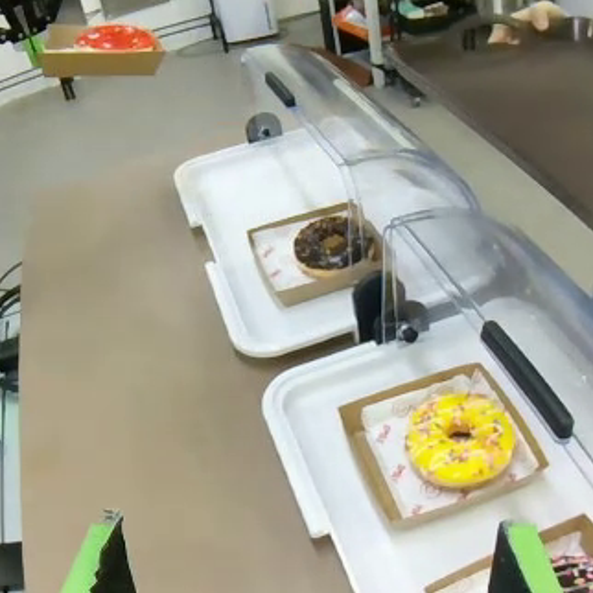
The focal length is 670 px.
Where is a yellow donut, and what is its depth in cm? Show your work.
Position in the image: (459, 446)
Edge pixels: (406, 441), (514, 441)
Size in pixels = 514 - 406 = 108 px
Real size ≈ 9.3 cm
Depth = focal length · real size / size in pixels = 670 · 9.3 / 108 = 57.7 cm
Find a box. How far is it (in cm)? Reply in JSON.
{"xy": [61, 59], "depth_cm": 64.6}
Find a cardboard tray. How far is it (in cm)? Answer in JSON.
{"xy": [302, 293], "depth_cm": 72.6}
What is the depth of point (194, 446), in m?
0.633
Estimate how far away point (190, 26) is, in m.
3.962
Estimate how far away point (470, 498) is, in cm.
51.7
